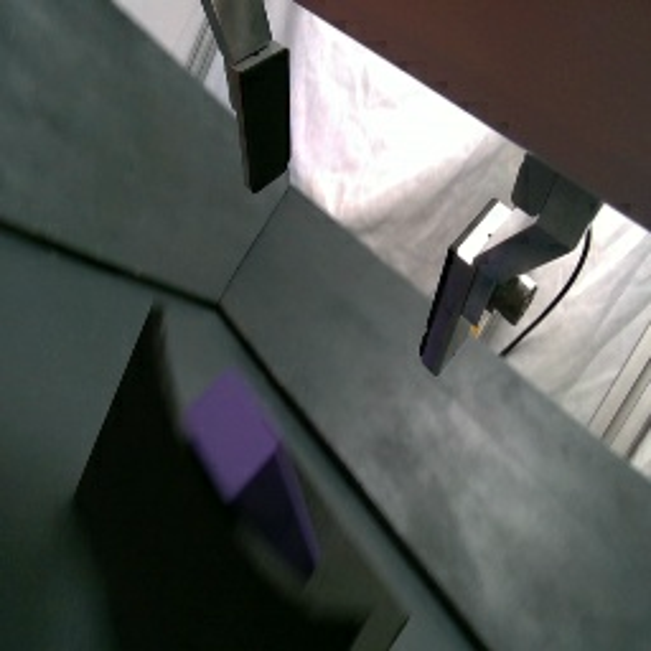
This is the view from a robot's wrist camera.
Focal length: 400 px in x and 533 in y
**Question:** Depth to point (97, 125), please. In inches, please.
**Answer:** around 14.3 in

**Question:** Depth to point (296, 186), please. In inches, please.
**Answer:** around 24.1 in

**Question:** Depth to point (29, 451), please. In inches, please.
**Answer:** around 6.9 in

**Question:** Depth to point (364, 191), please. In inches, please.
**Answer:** around 24.3 in

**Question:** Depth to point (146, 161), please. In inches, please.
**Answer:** around 15.8 in

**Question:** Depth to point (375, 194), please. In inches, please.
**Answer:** around 24.0 in

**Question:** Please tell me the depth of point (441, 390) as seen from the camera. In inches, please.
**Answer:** around 15.8 in

